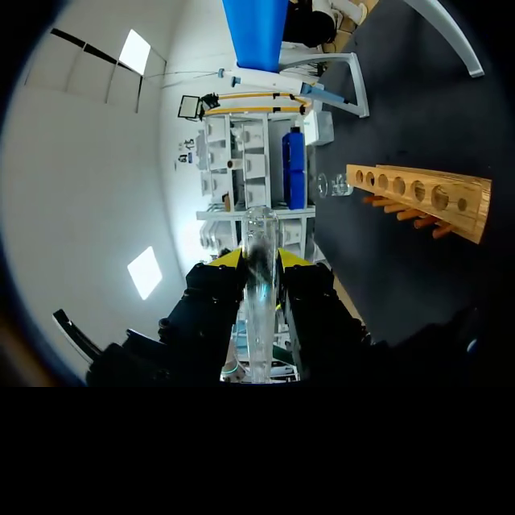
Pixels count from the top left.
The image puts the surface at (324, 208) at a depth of 0.6 metres.
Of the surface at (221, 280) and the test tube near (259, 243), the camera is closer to the surface at (221, 280).
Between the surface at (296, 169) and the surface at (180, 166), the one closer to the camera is the surface at (296, 169).
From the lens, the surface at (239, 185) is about 2.3 metres away.
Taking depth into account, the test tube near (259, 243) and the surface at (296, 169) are 1.7 metres apart.
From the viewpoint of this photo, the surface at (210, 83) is 2.1 metres away.
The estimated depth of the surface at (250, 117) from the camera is 2.0 metres.
